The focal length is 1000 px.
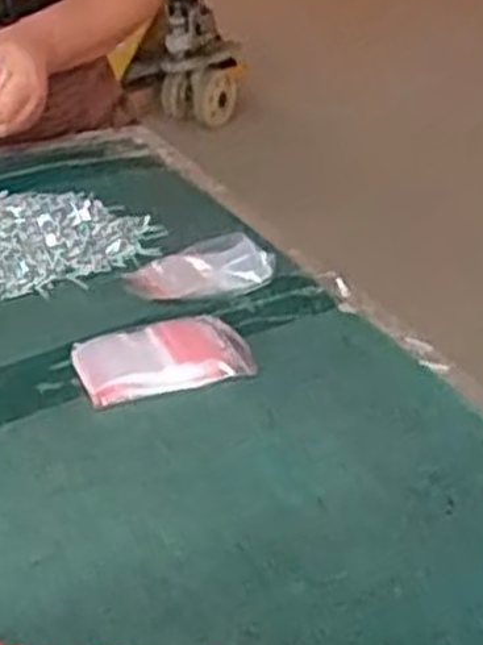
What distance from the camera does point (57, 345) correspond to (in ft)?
2.271

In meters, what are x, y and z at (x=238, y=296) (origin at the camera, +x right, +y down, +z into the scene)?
(-0.002, -0.020, 0.787)

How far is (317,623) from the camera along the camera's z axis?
498 millimetres

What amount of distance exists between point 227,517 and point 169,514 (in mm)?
33

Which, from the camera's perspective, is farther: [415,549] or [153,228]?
[153,228]

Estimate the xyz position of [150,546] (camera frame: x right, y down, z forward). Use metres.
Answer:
(-0.049, 0.121, 0.535)

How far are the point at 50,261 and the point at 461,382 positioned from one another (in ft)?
1.075

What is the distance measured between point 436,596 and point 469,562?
0.034m

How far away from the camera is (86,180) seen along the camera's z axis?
3.078 feet

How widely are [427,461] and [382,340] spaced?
139mm

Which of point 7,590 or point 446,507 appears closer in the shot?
point 7,590

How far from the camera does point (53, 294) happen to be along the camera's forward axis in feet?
2.531

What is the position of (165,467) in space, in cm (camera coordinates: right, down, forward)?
(-4.5, 8.6, 59.2)

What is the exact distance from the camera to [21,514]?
0.544 metres

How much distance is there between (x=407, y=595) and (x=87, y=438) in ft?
0.701

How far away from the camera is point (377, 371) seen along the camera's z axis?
2.273 ft

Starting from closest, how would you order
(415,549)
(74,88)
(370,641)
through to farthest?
(370,641)
(415,549)
(74,88)

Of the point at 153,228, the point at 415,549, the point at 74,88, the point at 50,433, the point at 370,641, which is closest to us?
the point at 370,641

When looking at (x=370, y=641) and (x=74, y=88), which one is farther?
(x=74, y=88)

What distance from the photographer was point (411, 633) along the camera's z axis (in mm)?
493

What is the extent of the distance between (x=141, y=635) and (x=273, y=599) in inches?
2.78

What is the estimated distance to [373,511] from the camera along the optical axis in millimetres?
569

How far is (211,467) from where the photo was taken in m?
0.593
